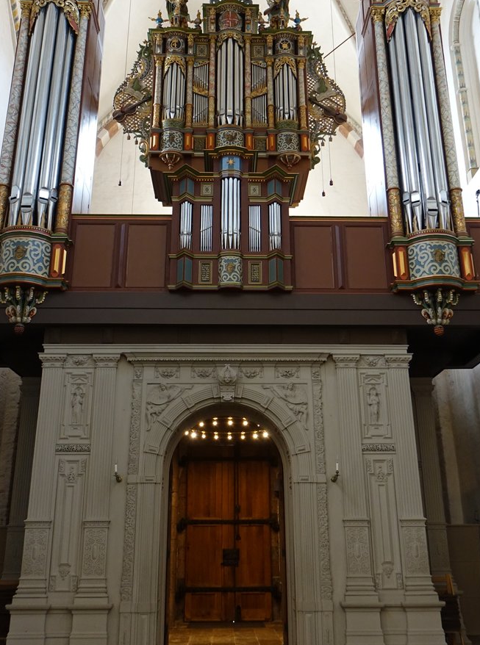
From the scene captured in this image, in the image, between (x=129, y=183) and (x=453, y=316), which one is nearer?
(x=453, y=316)

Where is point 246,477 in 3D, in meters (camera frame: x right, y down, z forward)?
(0.13, 3.15, 14.37)

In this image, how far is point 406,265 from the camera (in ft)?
33.2

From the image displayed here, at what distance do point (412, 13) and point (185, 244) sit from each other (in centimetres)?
577

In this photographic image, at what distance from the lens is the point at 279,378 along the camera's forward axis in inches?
407

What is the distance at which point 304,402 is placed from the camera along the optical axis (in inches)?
403

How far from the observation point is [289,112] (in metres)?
12.3

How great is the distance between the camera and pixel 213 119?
1208 cm

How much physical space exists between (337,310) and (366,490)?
256cm

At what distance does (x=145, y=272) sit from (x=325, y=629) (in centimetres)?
548

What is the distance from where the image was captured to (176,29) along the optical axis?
12.8 metres

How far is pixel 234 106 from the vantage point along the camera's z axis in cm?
1200

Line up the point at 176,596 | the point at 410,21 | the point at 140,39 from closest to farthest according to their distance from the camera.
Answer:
the point at 410,21, the point at 176,596, the point at 140,39

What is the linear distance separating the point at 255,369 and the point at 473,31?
345 inches

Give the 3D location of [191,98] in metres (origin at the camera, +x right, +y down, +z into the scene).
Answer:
(-0.87, -4.02, 12.30)

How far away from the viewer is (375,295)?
10.3 m

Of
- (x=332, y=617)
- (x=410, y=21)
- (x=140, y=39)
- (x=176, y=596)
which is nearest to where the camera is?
(x=332, y=617)

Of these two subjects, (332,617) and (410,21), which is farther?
(410,21)

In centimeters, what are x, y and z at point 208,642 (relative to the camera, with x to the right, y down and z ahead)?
(-51, 516, 1158)

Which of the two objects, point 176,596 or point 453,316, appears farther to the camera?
point 176,596

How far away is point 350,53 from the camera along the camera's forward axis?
729 inches

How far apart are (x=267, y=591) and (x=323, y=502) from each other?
4.81 meters

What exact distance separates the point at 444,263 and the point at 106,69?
12322mm
